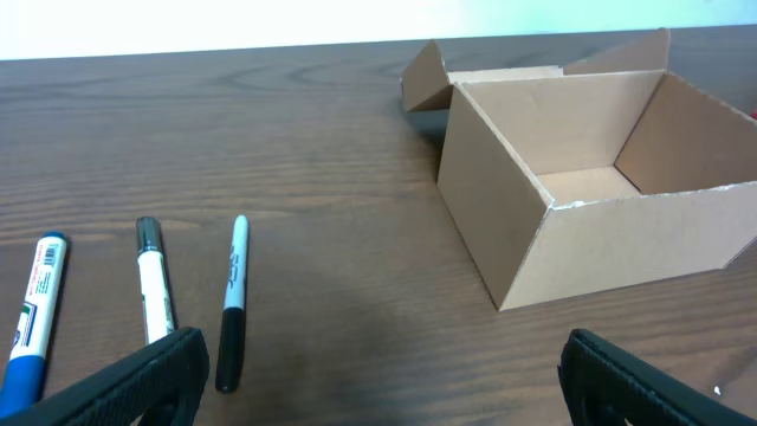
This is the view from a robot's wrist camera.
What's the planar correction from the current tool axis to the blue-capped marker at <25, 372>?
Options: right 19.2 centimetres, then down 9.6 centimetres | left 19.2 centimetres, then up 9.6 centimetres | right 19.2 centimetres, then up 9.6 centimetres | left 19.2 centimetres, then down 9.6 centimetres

left 19.2 centimetres, then down 9.6 centimetres

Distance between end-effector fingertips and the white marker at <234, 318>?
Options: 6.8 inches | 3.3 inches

6.8 inches

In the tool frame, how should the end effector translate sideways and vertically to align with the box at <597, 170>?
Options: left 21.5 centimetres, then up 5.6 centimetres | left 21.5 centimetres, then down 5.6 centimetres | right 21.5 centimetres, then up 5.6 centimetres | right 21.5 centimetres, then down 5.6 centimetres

right 21.5 centimetres, then down 5.6 centimetres

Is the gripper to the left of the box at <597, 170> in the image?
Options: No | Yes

Yes

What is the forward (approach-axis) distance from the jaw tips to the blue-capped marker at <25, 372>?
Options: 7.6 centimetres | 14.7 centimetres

7.6 centimetres

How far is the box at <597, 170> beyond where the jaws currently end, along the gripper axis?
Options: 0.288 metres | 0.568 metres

0.288 metres

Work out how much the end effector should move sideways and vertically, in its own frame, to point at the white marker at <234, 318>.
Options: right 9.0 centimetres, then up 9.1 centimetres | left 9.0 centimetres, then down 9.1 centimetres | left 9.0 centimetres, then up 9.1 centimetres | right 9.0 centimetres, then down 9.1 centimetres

left 9.0 centimetres, then down 9.1 centimetres

